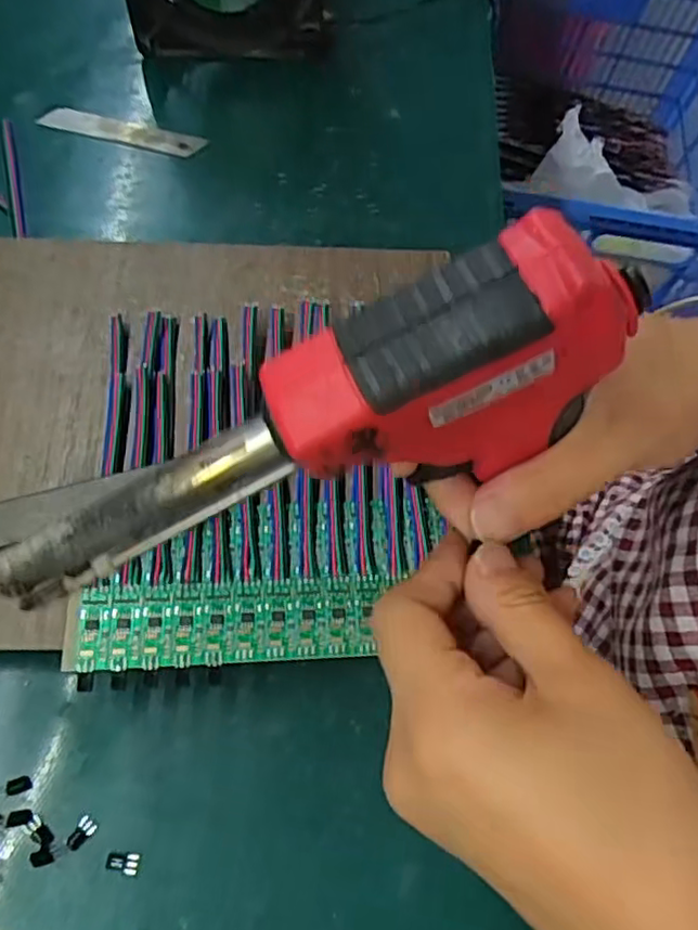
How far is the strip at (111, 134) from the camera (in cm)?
42.2
